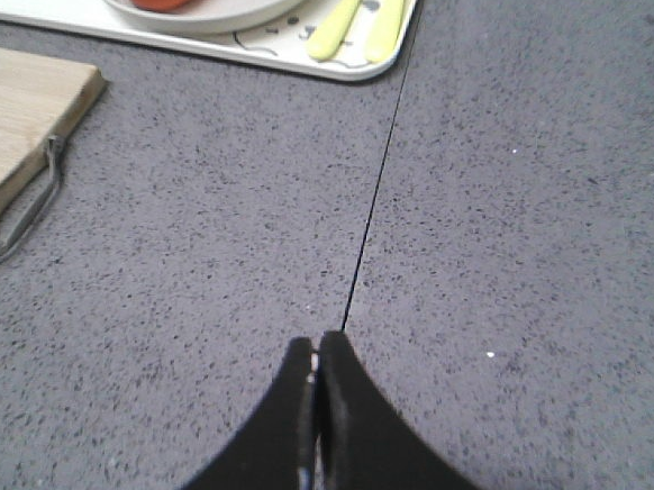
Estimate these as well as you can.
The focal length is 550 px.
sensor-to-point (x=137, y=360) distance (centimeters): 28.0
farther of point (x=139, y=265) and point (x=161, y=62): point (x=161, y=62)
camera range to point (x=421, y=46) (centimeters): 41.8
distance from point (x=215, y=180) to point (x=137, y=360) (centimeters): 12.1
